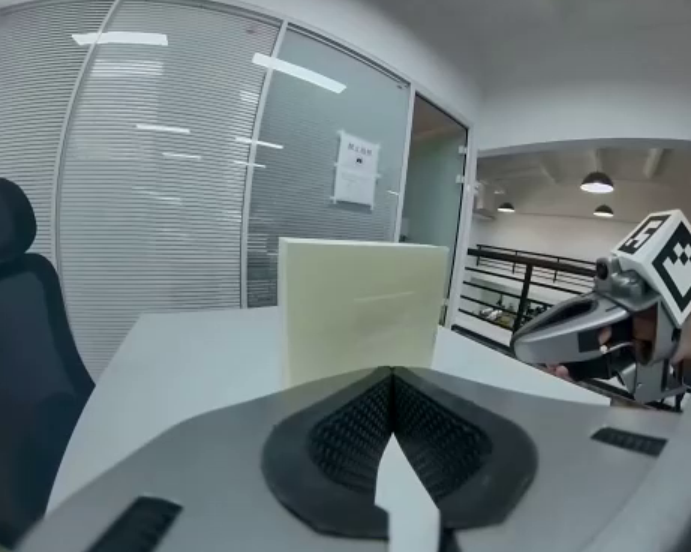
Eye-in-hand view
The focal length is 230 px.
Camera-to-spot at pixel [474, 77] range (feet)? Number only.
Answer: 5.8
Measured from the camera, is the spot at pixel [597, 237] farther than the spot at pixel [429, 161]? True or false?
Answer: true
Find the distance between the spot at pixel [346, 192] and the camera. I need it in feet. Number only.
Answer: 4.8
